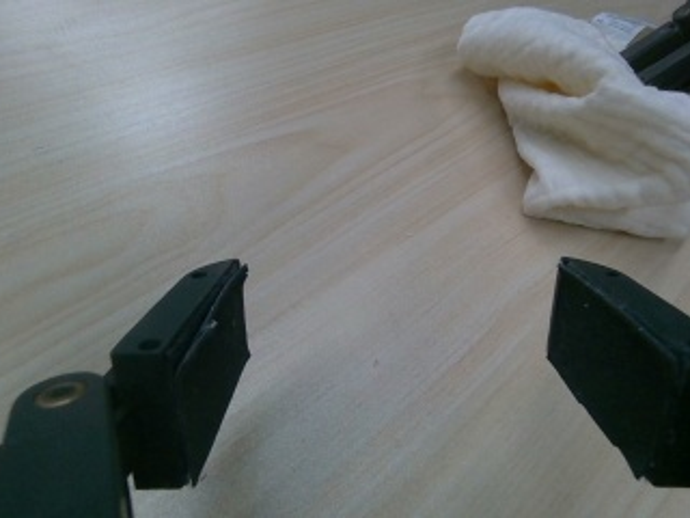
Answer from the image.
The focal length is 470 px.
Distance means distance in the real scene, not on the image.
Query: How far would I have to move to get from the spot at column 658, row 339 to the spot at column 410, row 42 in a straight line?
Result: Looks like 9.4 inches.
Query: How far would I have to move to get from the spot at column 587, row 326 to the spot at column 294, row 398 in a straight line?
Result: Looks like 3.3 inches.
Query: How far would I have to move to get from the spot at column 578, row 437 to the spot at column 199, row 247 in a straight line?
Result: Looks like 5.4 inches.
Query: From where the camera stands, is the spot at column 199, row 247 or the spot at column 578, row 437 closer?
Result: The nearer one is the spot at column 578, row 437.
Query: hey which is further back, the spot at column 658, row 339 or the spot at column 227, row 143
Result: My answer is the spot at column 227, row 143.
